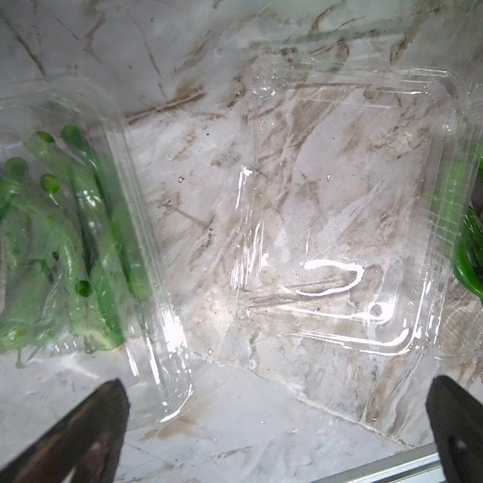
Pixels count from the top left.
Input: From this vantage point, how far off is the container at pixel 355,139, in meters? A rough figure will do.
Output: 0.22 m or so.
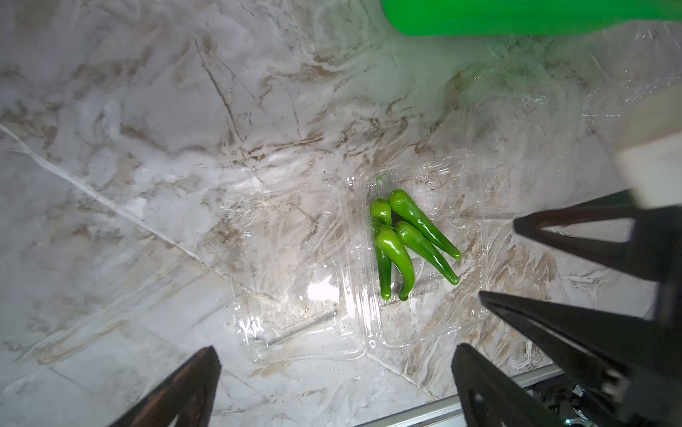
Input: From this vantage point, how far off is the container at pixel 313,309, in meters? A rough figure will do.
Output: 0.27 m or so.
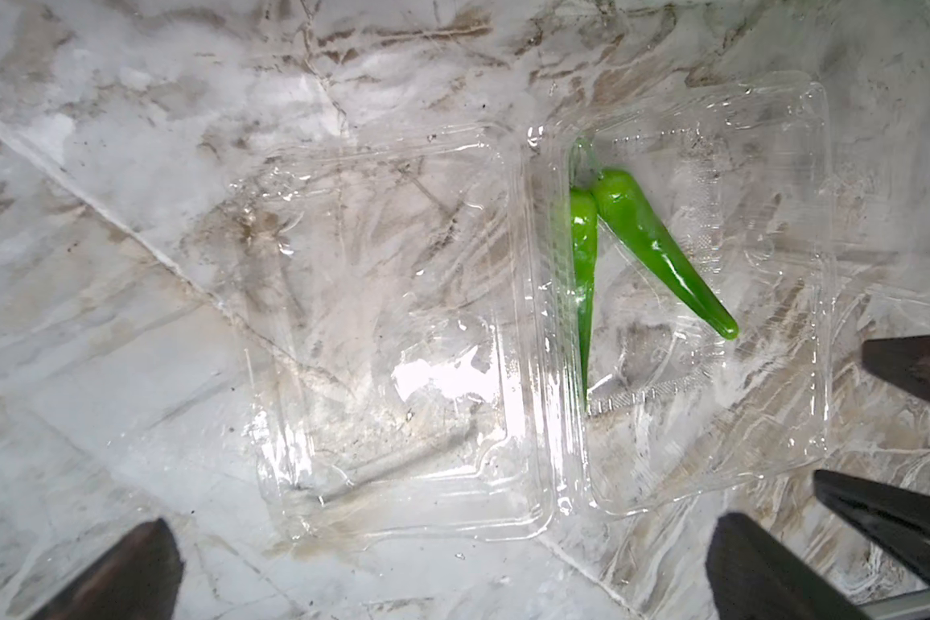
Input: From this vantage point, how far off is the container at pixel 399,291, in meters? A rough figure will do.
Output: 0.25 m or so.
